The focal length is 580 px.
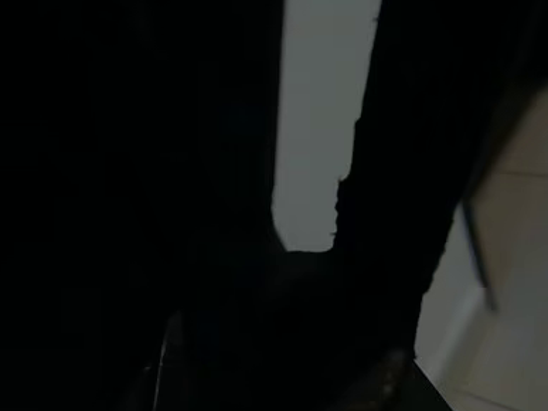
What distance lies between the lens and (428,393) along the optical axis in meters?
0.077

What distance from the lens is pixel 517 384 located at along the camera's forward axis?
36.37 inches

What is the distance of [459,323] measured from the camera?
93.7cm

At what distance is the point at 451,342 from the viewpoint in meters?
0.933

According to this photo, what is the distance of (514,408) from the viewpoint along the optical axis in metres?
0.901

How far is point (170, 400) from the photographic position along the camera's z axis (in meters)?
0.073
